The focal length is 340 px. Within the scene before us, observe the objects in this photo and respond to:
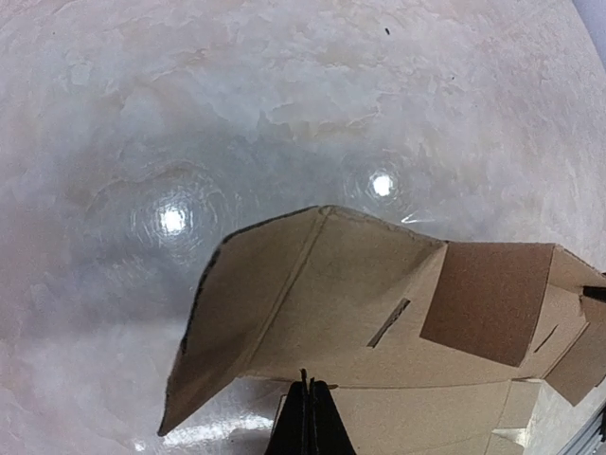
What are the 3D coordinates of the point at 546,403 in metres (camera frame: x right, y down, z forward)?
(0.247, 0.178, 0.244)

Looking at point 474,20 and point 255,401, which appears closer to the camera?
point 255,401

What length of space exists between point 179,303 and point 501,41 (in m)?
0.375

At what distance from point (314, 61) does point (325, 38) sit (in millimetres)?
23

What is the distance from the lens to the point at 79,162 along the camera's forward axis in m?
0.153

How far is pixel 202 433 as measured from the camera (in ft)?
0.516

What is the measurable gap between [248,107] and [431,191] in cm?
13.1

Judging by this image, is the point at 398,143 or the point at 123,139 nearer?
the point at 123,139

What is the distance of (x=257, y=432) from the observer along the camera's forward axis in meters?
0.166

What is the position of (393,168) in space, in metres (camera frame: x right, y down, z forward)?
(0.058, -0.039, 0.208)

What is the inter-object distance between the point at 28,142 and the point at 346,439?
0.209 metres

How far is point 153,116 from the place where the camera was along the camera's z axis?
0.167 metres

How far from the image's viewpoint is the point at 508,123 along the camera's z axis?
0.253m

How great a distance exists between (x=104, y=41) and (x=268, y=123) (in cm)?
12.1

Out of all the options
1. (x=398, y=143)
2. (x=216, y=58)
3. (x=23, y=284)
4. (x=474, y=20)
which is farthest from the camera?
(x=474, y=20)

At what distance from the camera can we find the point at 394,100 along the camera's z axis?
21.5 centimetres

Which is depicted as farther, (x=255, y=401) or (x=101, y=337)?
(x=255, y=401)

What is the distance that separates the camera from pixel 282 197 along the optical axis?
185 millimetres

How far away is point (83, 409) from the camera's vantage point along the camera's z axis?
139mm

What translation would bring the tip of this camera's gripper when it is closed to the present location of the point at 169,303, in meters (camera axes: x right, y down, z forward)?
(-0.071, -0.012, 0.067)

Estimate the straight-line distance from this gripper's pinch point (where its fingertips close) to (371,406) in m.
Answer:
0.113

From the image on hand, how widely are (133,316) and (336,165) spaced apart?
0.469 feet

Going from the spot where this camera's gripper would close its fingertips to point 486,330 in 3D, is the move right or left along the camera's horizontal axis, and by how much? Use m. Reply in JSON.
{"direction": "right", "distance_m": 0.059}

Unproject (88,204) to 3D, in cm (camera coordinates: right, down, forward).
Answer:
(-11.5, -1.3, 15.3)

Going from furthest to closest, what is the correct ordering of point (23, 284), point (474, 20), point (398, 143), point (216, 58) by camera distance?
point (474, 20)
point (398, 143)
point (216, 58)
point (23, 284)

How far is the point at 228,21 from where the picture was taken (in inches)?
7.30

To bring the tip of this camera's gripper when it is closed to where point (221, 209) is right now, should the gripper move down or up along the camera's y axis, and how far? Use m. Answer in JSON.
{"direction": "up", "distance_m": 0.061}
